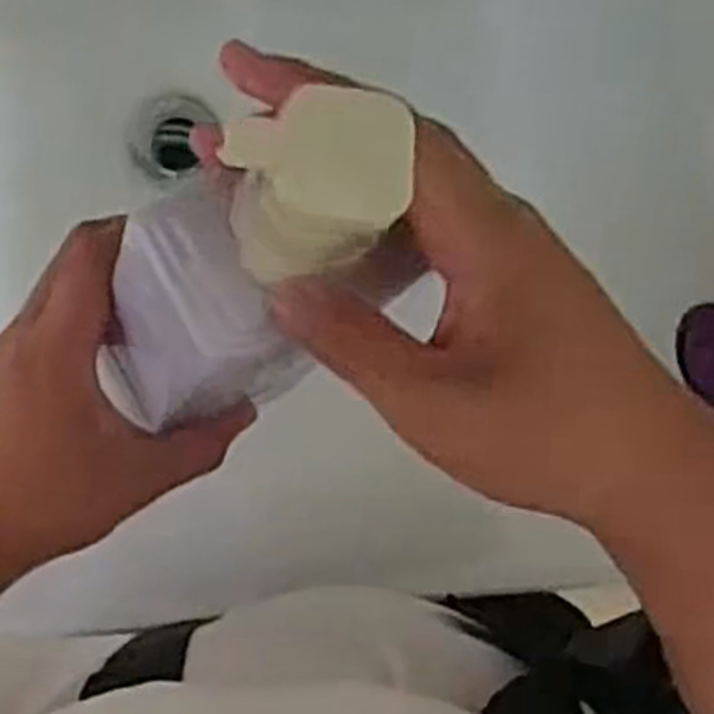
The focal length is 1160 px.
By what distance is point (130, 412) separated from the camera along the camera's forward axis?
0.428 metres

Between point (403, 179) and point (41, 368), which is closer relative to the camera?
point (403, 179)

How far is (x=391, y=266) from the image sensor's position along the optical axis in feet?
1.041

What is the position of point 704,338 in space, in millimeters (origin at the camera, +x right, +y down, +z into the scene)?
(176, -10, 615)

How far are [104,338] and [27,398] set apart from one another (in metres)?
0.035

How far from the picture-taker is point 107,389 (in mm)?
419

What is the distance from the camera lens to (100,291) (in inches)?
15.87

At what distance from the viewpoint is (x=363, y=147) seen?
0.926 ft

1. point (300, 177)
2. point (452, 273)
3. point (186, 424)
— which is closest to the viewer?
point (300, 177)

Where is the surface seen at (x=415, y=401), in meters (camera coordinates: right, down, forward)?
(0.015, 0.012, 0.318)

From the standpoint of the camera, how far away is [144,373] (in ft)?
1.396

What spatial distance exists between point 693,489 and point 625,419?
0.025 metres

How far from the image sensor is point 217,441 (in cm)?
45.0

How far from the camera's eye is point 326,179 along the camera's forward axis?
28.0 cm

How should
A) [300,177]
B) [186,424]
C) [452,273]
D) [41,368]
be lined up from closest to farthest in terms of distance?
[300,177] → [452,273] → [41,368] → [186,424]

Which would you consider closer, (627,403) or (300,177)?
(300,177)

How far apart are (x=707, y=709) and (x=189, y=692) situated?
13.8 cm

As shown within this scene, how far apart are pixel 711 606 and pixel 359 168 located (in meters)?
0.145

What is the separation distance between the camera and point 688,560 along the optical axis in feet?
1.026

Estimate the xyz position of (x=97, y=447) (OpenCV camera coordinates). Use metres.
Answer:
(-0.096, 0.033, 0.422)

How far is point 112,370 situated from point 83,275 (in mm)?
40

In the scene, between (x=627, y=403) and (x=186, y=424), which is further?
(x=186, y=424)
